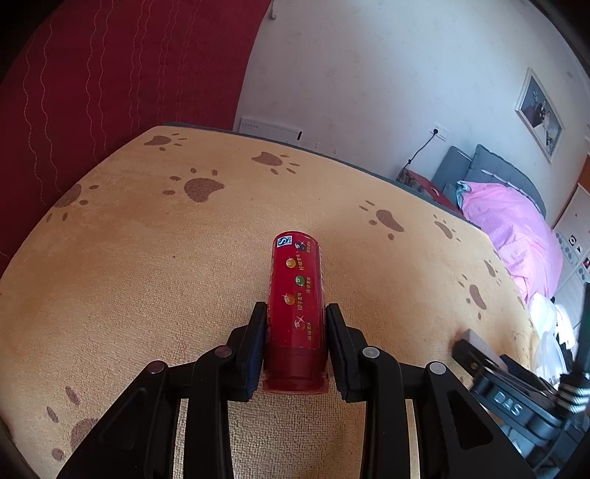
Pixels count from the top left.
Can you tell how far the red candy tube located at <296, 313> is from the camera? 10.1 cm
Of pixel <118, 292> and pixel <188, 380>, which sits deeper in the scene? Pixel <118, 292>
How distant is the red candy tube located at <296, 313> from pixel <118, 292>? 11.5 cm
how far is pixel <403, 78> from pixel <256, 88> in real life 96.3 cm
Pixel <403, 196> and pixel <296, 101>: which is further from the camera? Pixel <296, 101>
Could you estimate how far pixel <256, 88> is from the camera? 114.9 cm
